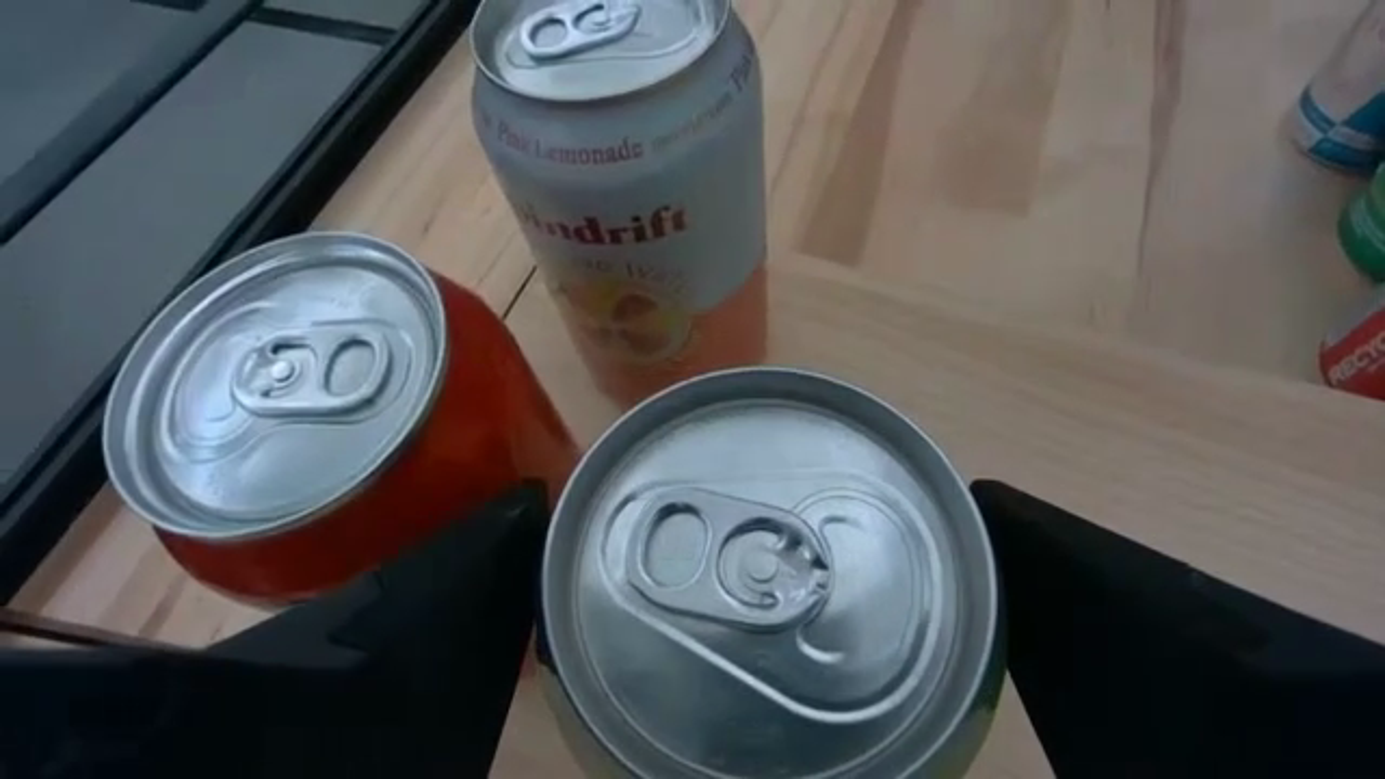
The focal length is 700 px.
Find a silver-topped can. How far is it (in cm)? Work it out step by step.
Location: (771, 587)
Opposite edges: (544, 575), (994, 570)
Span in pixels = √((994 − 544)² + (575 − 570)²) = 450 px
Real span ≈ 5.6 cm
Distance = focal length × real span / span in pixels = 700 × 5.6 / 450 = 8.7 cm
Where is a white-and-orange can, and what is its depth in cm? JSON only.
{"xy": [617, 98], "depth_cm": 13.3}
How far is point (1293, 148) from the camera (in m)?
0.313
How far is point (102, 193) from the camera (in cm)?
168.4
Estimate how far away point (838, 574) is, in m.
0.087
